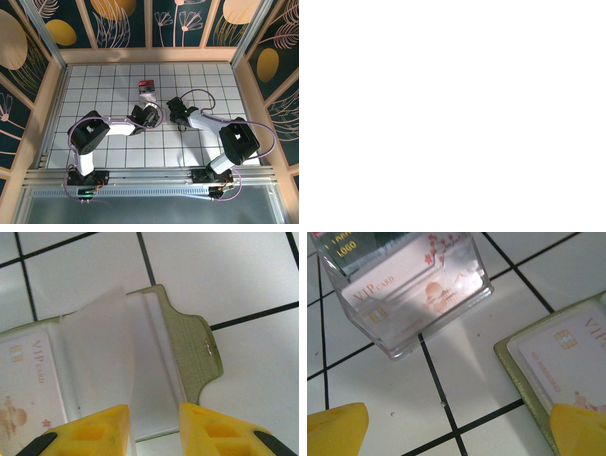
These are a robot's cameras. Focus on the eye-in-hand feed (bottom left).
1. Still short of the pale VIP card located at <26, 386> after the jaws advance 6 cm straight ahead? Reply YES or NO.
NO
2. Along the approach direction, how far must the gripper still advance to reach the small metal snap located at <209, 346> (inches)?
1.9 in
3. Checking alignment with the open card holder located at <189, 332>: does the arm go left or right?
right
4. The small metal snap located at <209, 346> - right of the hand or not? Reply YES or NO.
YES
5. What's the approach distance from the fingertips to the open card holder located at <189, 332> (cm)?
5.5 cm
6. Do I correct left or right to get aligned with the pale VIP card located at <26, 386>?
left
